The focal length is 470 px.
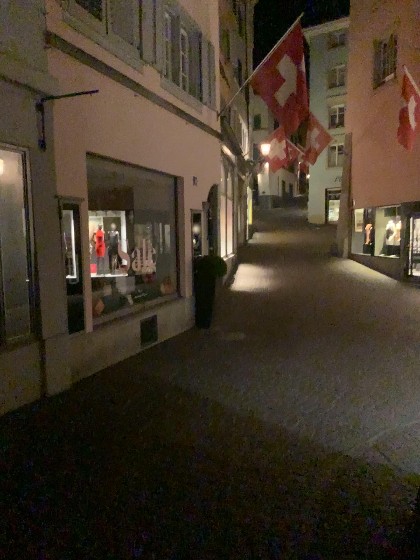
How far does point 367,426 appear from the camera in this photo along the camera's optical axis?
4484mm

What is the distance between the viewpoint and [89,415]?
13.9ft

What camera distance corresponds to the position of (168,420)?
4277mm

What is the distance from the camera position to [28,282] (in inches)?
180

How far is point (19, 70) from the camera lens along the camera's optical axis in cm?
433

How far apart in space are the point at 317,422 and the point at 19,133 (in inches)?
156

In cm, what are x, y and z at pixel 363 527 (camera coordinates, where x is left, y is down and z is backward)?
(-91, 150, -277)

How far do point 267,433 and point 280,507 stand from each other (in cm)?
122

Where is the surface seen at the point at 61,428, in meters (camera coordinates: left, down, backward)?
(1.24, 1.30, -3.92)

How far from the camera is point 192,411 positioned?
14.9 ft

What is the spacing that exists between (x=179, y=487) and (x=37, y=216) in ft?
9.61

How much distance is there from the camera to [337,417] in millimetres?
4637

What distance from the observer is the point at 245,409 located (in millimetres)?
4703

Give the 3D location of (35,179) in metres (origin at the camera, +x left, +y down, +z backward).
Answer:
(1.71, -0.93, -4.60)

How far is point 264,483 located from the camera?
327cm
